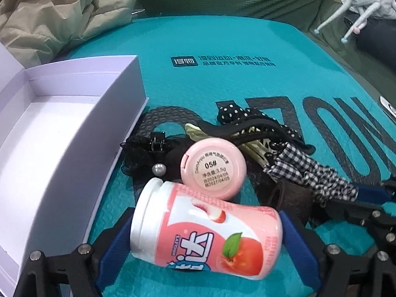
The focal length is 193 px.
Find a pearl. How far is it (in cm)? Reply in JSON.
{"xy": [159, 169], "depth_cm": 15.1}
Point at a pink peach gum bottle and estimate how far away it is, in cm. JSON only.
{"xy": [206, 232], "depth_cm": 9.2}
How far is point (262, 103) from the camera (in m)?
0.239
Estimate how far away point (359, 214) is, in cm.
10.9
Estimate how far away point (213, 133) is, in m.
0.157
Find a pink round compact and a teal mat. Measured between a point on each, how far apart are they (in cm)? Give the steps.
Pink round compact: at (212, 167), depth ≈ 13.9 cm
Teal mat: at (247, 79), depth ≈ 27.0 cm
Difference across the image ≈ 13.4 cm
Depth difference = 27.0 - 13.9 = 13.1 cm
Distance = √(difference across the image² + depth difference²) = √(13.4² + 13.1²) = 18.7 cm
